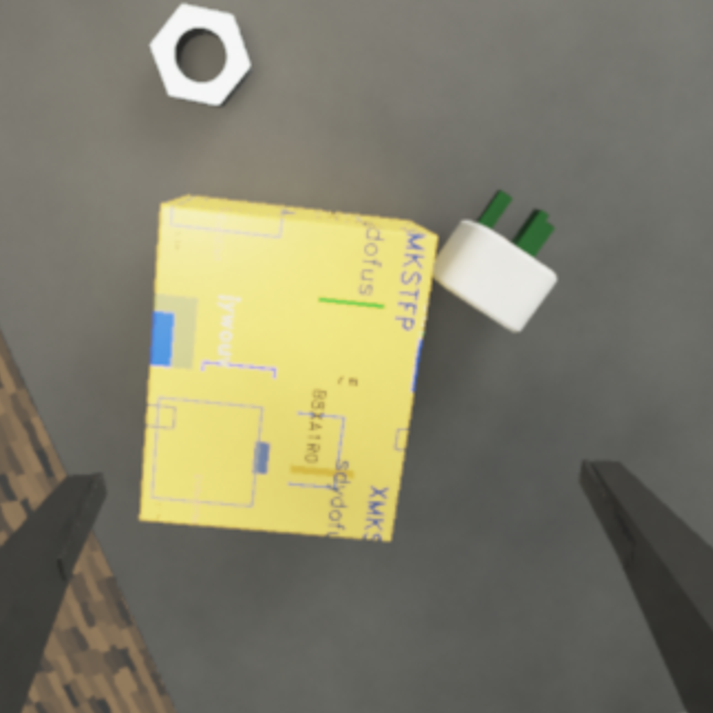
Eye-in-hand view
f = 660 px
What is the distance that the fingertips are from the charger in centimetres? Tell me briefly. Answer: About 14.5cm straight-line.
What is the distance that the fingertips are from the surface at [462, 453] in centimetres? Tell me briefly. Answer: About 19.4cm straight-line.
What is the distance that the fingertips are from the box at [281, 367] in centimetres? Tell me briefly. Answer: About 10.9cm straight-line.
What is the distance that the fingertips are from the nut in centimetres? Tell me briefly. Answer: About 19.1cm straight-line.
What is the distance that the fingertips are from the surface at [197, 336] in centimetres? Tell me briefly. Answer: About 11.6cm straight-line.
